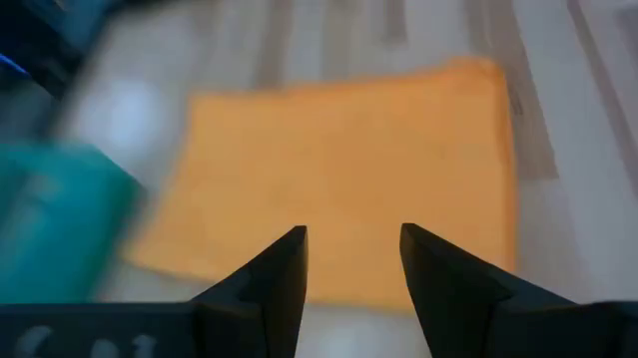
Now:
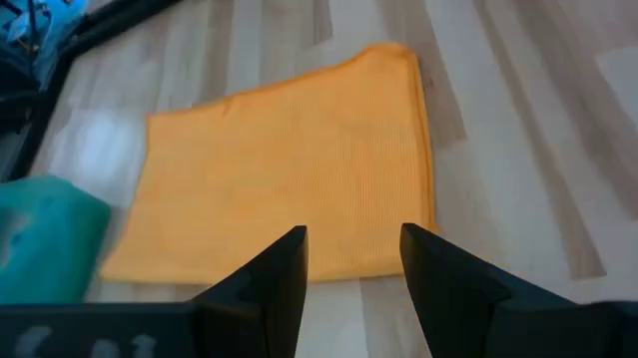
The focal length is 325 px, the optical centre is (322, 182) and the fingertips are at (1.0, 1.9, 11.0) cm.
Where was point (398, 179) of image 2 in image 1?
[477, 206]
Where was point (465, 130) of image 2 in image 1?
[556, 165]
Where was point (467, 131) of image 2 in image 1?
[559, 167]
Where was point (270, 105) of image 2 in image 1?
[333, 105]
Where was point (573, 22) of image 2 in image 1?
out of view
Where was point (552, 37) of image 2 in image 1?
out of view
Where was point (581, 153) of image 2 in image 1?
out of view
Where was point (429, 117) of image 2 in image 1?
[516, 145]
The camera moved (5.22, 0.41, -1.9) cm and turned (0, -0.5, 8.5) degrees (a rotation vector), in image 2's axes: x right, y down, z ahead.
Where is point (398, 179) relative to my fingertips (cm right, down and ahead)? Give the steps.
Same point in image 1: (477, 206)
Lens distortion: small
Without the rotation = (477, 206) rotated by (0, 0.5, -8.5) degrees = (482, 183)
Parallax in x = 482 - 398 = 84 px
Pixels from centre = 482 - 322 = 160 px
Depth = (focal length · move right - pixels from centre · move ahead) / parallax = (325 · 5.22 - 160 · (-1.9)) / 84 = (1696.5 - (-304)) / 84 = 2000.5 / 84 = 23.8 cm
Right of the camera = (x - centre x) · depth / focal length = (398 - 322) · 23.8 / 325 = 5.6 cm
Down from the camera = (y - centre y) · depth / focal length = (179 - 182) · 23.8 / 325 = -0.2 cm
From the fingertips = (right, down, depth) - fingertips = (5.6, -0.2, 23.8) - (1.0, 1.9, 11.0) = (4.6, -2.1, 12.8) cm
Between the fingers? no
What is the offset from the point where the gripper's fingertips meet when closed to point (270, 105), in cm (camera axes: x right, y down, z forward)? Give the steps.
Same point in image 1: (333, 105)
Lens distortion: small
Without the rotation = (333, 105) rotated by (0, 0.5, -8.5) degrees = (324, 104)
Parallax in x = 324 - 270 = 54 px
Pixels from centre = 324 - 322 = 2 px
Depth = (focal length · move right - pixels from centre · move ahead) / parallax = (325 · 5.22 - 2 · (-1.9)) / 54 = (1696.5 - (-3.8)) / 54 = 1700.3 / 54 = 31.5 cm
Right of the camera = (x - centre x) · depth / focal length = (270 - 322) · 31.5 / 325 = -5.0 cm
Down from the camera = (y - centre y) · depth / focal length = (105 - 182) · 31.5 / 325 = -7.5 cm
From the fingertips = (right, down, depth) - fingertips = (-5.0, -7.5, 31.5) - (1.0, 1.9, 11.0) = (-6.0, -9.4, 20.5) cm
Between the fingers? no
